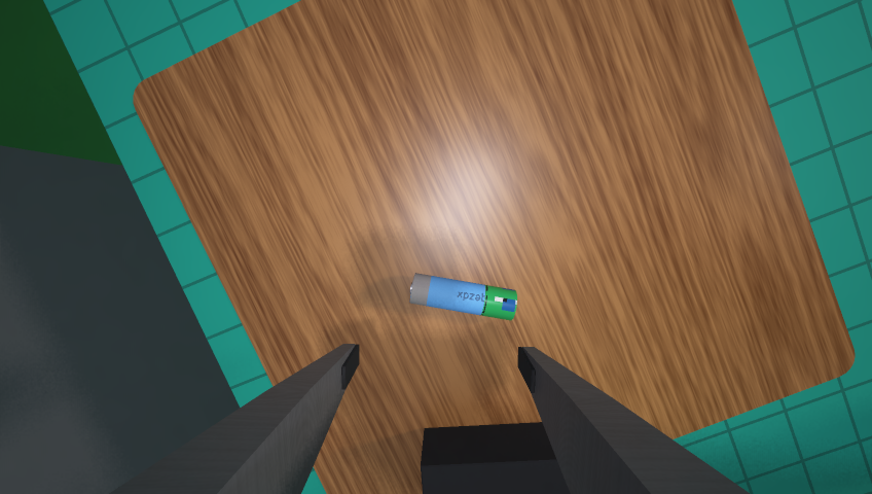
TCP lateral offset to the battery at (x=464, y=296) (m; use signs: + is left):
-0.016
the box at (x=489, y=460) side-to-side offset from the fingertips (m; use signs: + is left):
-0.032
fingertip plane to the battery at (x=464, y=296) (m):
0.067
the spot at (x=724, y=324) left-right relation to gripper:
right
